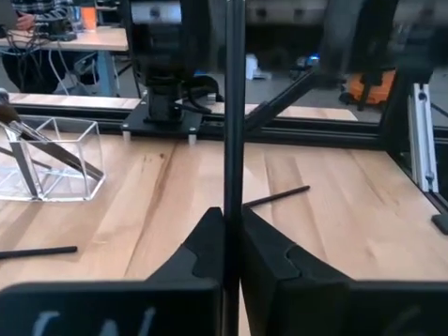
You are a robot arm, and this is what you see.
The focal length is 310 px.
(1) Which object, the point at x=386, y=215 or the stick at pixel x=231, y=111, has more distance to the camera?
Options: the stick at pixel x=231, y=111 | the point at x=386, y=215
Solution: the point at x=386, y=215
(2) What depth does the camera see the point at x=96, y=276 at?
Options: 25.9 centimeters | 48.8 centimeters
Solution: 25.9 centimeters
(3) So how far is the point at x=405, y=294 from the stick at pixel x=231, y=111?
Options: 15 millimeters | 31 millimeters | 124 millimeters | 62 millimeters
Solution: 62 millimeters
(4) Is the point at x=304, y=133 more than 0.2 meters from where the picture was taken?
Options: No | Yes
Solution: Yes
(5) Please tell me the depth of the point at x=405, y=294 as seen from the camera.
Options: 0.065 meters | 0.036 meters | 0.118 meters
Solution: 0.036 meters
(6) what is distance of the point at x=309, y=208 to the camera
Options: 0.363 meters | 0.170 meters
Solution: 0.363 meters
